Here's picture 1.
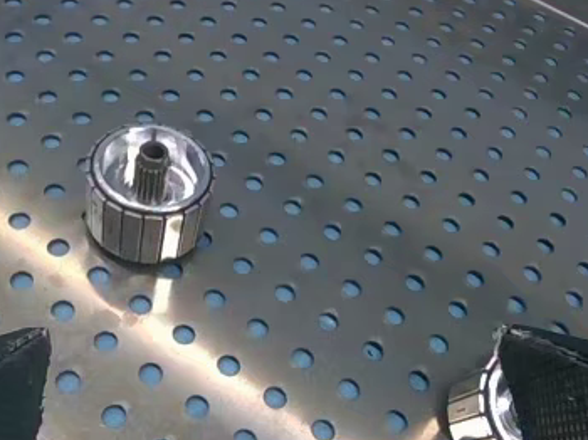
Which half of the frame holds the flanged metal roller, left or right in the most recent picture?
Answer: Left
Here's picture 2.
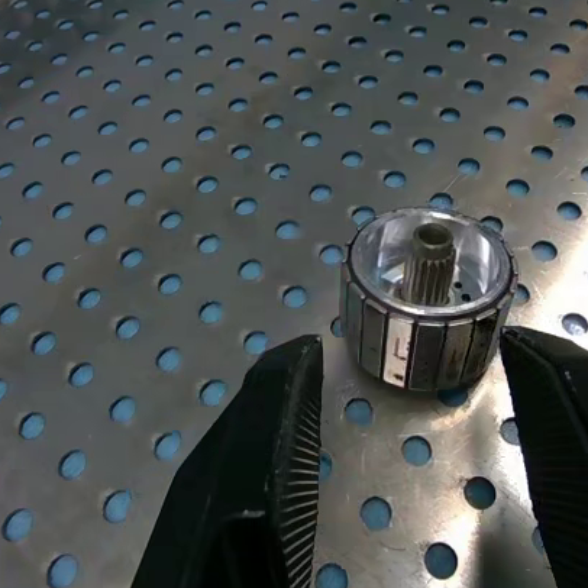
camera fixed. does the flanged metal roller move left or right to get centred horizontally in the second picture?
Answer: Left
